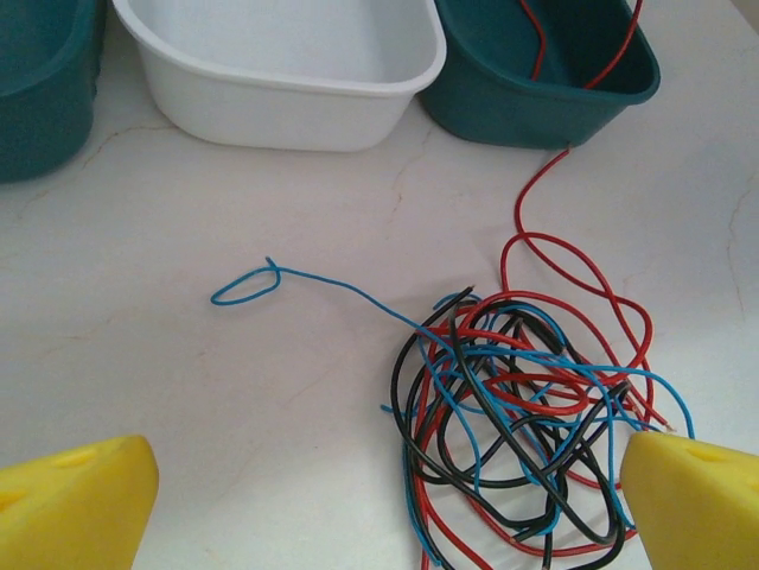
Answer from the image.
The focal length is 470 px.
Operator: which way from the dark teal plastic tray @ [51, 38] is the gripper in the image, left or right? Format: JSON
Robot: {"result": "right"}
Operator: The white plastic tray @ [275, 74] left or right of gripper? Format: JSON
Robot: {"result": "left"}
Operator: Would the gripper's fingertips stop short of the dark teal plastic tray @ [51, 38] on a forward move of 10 inches? Format: JSON
Robot: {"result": false}
